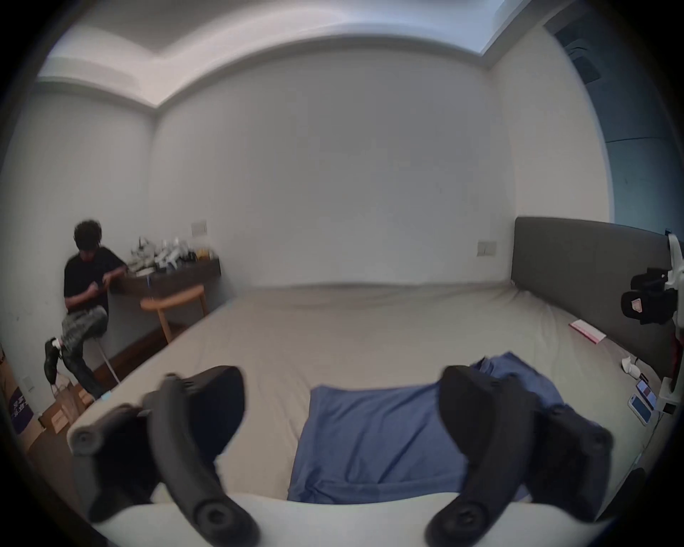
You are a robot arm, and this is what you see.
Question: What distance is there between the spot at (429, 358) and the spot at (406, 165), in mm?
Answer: 1141 mm

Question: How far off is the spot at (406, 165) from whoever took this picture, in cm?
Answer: 115.1 cm

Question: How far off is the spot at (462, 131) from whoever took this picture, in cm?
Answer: 103.6 cm

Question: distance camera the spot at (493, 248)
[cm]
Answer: 122.1 cm

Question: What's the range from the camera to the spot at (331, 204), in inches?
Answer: 49.4 in

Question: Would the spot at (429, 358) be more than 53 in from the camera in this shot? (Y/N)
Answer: N

